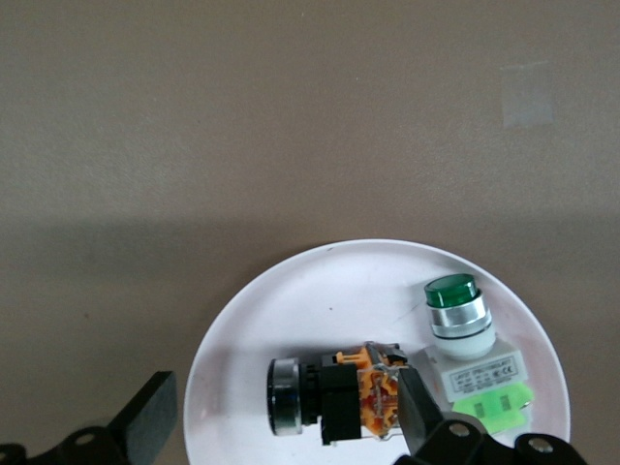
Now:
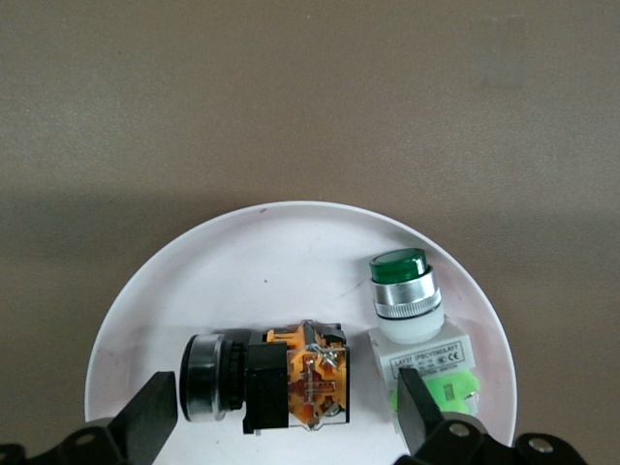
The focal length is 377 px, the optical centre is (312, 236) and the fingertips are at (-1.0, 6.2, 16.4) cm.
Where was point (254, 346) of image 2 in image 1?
[327, 368]
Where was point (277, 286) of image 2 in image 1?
[341, 312]
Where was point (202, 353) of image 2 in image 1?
[283, 375]
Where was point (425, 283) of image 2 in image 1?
[477, 306]
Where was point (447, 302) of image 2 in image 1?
[496, 321]
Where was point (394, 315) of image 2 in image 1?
[451, 335]
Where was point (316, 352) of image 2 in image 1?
[382, 370]
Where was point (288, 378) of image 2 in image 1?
[359, 394]
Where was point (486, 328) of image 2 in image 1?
[535, 343]
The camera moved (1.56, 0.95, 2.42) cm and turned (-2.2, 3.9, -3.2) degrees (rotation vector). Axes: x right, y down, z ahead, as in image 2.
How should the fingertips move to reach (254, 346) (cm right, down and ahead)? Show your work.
Match in image 1: (327, 368)
Lens distortion: small
With the camera's turn undone = (327, 368) rotated by (2.2, -3.9, 3.2) degrees = (294, 352)
Shift in x = 294 − 254 = 40 px
Pixels from centre = 294 − 312 = -18 px
Depth = (focal length × move right − pixels from centre × move ahead) ÷ shift = (377 × 1.56 − (-18) × 2.42) ÷ 40 = (588.12 − (-43.56)) ÷ 40 = 631.68 ÷ 40 = 15.8 cm
Right of the camera = (x − centre x) × depth ÷ focal length = (254 − 312) × 15.8 ÷ 377 = -2.4 cm
Down from the camera = (y − centre y) × depth ÷ focal length = (346 − 236) × 15.8 ÷ 377 = 4.6 cm
From the fingertips = (right, down, depth) − fingertips = (-2.4, 4.6, 15.8) − (-1.0, 6.2, 16.4) = (-1.4, -1.6, -0.6) cm
Is that point where the fingertips would close? maybe
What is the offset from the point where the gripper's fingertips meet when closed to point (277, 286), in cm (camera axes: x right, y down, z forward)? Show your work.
Match in image 1: (341, 312)
Lens distortion: small
With the camera's turn undone = (341, 312) rotated by (2.2, -3.9, 3.2) degrees = (311, 298)
Shift in x = 311 − 277 = 34 px
Pixels from centre = 311 − 312 = -1 px
Depth = (focal length × move right − pixels from centre × move ahead) ÷ shift = (377 × 1.56 − (-1) × 2.42) ÷ 34 = (588.12 − (-2.42)) ÷ 34 = 590.54 ÷ 34 = 17.4 cm
Right of the camera = (x − centre x) × depth ÷ focal length = (277 − 312) × 17.4 ÷ 377 = -1.6 cm
Down from the camera = (y − centre y) × depth ÷ focal length = (286 − 236) × 17.4 ÷ 377 = 2.3 cm
From the fingertips = (right, down, depth) − fingertips = (-1.6, 2.3, 17.4) − (-1.0, 6.2, 16.4) = (-0.6, -3.9, 1.0) cm
Is that point where the fingertips would close? no
